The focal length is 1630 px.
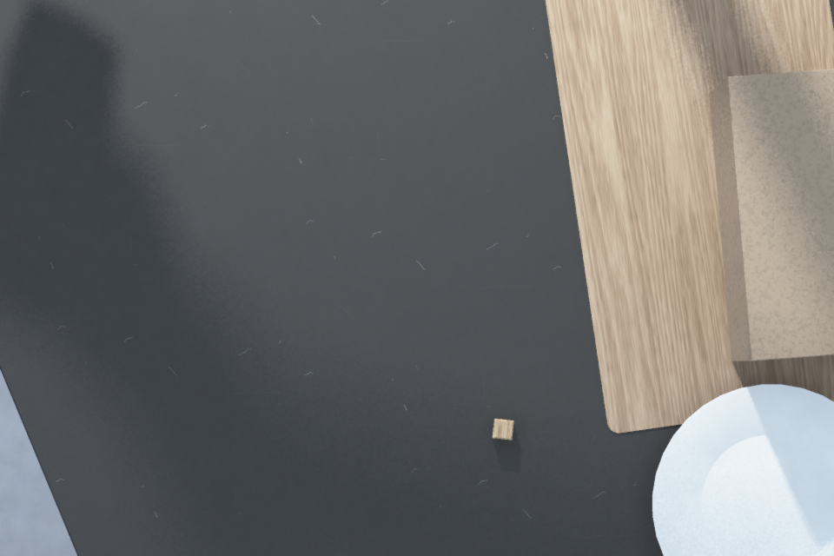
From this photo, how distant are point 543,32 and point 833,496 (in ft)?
1.67

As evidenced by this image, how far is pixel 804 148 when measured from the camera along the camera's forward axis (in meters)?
1.44

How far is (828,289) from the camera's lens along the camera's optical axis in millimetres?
1429

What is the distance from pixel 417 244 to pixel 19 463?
1.01 meters

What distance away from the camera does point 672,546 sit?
4.907ft

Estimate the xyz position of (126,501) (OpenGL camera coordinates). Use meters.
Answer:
(-0.269, -0.207, -1.512)

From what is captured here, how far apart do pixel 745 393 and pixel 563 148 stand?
0.924 ft

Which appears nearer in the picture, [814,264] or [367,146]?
[814,264]

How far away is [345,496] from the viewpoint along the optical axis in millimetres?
1513

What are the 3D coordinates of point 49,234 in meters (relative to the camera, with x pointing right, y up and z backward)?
(-0.343, 0.041, -1.524)

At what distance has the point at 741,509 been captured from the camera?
150.8 centimetres

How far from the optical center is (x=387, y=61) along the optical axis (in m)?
1.53

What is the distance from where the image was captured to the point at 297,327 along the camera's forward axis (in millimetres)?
1520

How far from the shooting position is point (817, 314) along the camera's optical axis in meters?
1.43

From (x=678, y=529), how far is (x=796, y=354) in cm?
20.2

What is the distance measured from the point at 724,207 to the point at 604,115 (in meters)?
0.14

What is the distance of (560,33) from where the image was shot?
1.53 metres

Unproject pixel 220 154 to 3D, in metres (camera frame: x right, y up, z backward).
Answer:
(-0.184, 0.116, -1.528)

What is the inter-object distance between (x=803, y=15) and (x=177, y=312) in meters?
0.65
